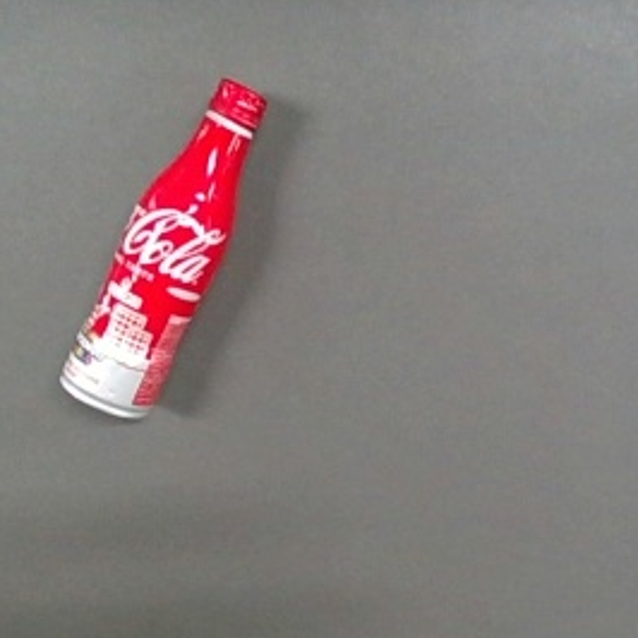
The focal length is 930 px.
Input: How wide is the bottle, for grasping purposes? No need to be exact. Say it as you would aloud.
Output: Five centimetres.
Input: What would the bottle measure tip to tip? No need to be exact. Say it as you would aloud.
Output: Nineteen centimetres.
